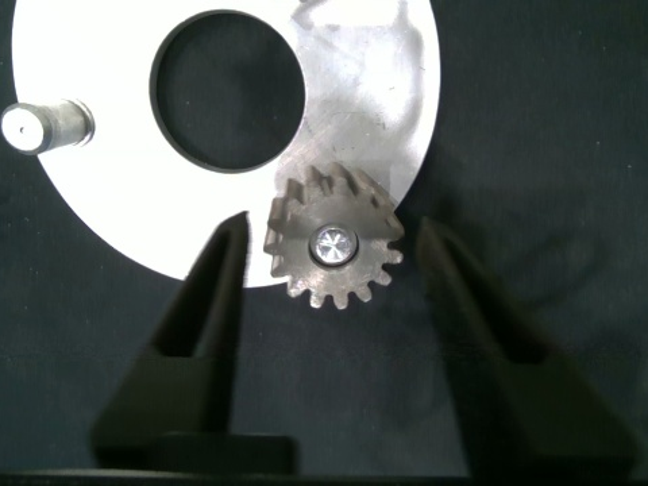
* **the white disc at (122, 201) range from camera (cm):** 15
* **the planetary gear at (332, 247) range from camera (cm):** 12
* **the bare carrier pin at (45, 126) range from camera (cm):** 12
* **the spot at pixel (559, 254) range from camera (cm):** 17
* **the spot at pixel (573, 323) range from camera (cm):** 18
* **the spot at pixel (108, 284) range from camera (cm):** 17
